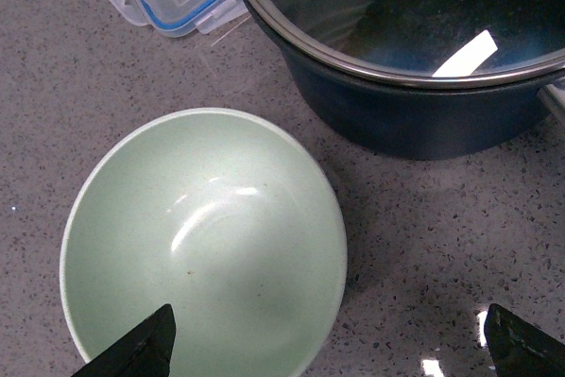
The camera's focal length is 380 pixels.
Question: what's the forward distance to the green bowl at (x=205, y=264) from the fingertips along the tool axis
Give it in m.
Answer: 0.096 m

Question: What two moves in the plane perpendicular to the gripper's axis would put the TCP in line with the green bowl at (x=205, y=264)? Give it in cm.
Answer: left 5.5 cm and down 5.2 cm

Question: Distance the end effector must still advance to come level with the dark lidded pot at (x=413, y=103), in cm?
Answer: 5.6 cm

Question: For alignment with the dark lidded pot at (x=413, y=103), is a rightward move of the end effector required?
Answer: yep

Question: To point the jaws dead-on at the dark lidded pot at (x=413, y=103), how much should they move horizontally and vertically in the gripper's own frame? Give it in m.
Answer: right 0.034 m and up 0.043 m

